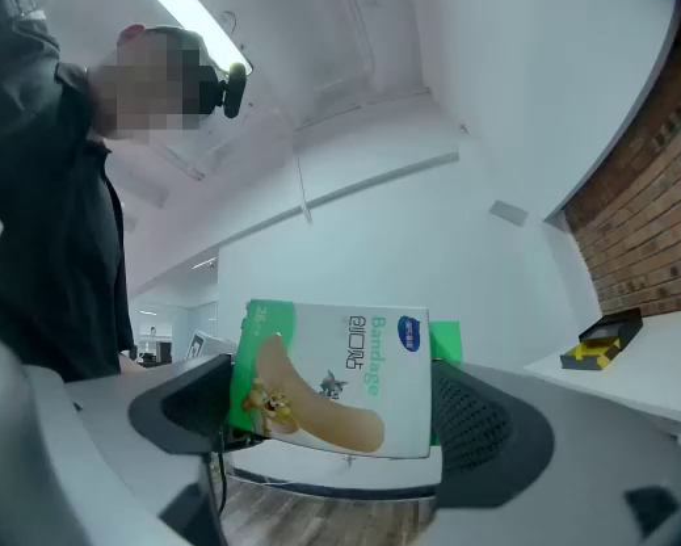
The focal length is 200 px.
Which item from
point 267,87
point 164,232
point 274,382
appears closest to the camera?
point 274,382

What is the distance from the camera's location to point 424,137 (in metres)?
1.374

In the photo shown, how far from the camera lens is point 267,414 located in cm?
7.2

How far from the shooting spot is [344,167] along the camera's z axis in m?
1.539

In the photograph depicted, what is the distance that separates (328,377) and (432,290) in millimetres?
1189

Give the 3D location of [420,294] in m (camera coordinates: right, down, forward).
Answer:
(0.479, 0.131, 1.146)

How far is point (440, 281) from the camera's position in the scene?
1128 mm

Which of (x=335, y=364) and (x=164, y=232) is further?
(x=164, y=232)

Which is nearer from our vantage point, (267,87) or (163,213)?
(267,87)

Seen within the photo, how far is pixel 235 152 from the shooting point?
85.17 inches

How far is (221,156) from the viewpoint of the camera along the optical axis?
219.5 cm

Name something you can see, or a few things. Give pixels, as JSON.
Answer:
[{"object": "open box", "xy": [602, 339]}, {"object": "white table", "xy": [668, 370]}]

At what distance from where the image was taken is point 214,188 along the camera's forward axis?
83.34 inches

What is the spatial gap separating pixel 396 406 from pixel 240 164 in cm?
270.0

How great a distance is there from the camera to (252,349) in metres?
0.084

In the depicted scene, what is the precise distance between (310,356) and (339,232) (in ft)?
4.585

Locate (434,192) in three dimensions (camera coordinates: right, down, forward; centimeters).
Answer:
(68.0, -57.1, 128.8)

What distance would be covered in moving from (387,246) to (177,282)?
9.649 feet
